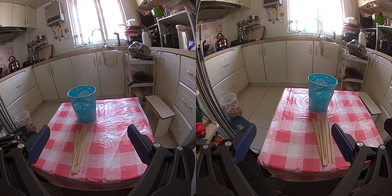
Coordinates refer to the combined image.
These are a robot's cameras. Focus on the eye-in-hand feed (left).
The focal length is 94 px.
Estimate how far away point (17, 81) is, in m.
1.08
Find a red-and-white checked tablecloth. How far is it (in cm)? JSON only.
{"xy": [113, 144], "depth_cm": 32.6}
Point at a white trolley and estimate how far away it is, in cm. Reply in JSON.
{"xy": [141, 85], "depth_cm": 99.2}
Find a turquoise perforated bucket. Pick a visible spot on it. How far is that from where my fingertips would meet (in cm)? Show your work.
Where the fingertips would meet: at (89, 125), depth ≈ 12.9 cm
Turquoise perforated bucket: at (83, 104), depth ≈ 39.8 cm
Ahead = object depth - fingertip depth = 39.8 - 12.9 = 26.9 cm
Right of the fingertips ≈ -2.3 cm
Down from the fingertips ≈ -1.6 cm
Straight-line distance = sqrt(ahead^2 + right^2 + down^2) = sqrt(26.9^2 + (-2.3)^2 + (-1.6)^2) = 27.0 cm
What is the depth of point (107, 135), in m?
0.37
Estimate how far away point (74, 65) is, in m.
1.28
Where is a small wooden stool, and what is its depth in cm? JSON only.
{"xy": [159, 110], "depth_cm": 64.2}
